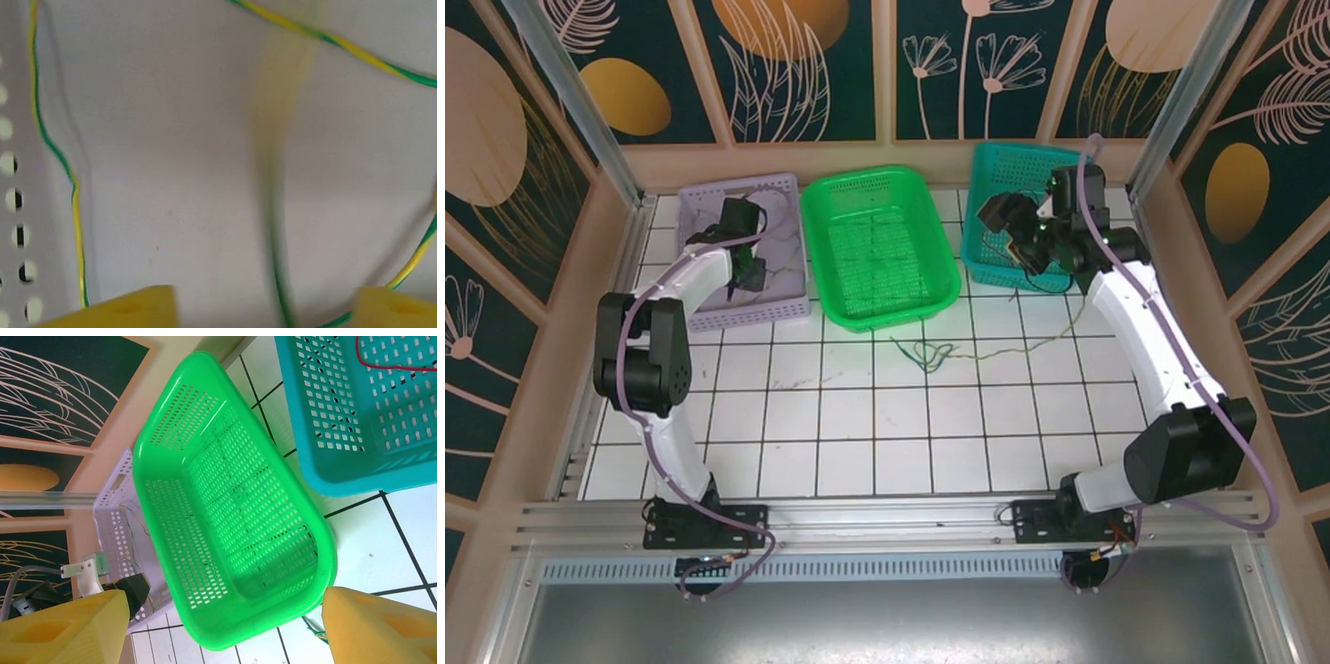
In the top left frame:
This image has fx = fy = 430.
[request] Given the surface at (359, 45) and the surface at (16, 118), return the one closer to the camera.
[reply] the surface at (359, 45)
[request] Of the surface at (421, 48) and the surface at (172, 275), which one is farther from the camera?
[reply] the surface at (172, 275)
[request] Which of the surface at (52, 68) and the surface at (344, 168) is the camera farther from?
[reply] the surface at (52, 68)
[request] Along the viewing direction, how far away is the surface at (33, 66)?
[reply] 7.8 in
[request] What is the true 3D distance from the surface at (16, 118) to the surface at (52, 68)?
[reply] 1.0 in
